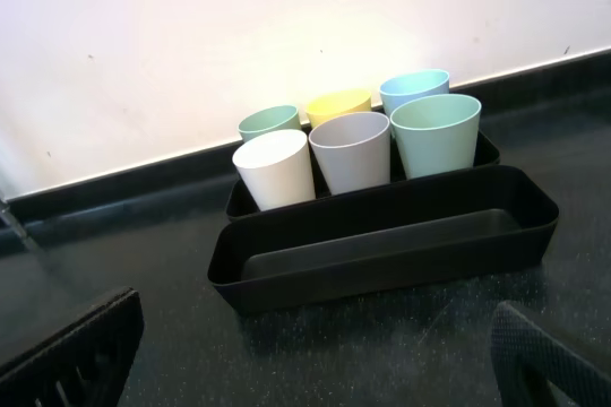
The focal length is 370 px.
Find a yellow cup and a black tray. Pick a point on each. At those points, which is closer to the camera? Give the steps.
Yellow cup: pixel (358, 96), depth ≈ 43.9 cm
Black tray: pixel (458, 224), depth ≈ 32.0 cm
Depths: 32.0 < 43.9
Answer: black tray
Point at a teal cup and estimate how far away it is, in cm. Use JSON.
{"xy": [446, 143], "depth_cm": 30.7}
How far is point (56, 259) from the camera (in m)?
0.483
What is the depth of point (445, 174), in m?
0.310
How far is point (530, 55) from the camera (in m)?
0.443
